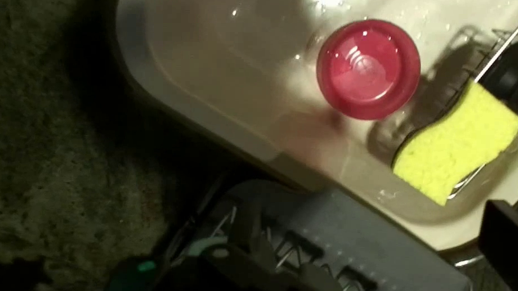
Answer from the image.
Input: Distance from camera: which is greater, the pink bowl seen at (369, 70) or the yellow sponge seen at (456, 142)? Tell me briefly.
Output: Probably the pink bowl.
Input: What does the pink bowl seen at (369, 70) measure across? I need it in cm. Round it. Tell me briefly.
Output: Close to 13 cm.
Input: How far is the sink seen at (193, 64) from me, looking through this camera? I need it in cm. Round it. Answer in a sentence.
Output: The depth is 42 cm.
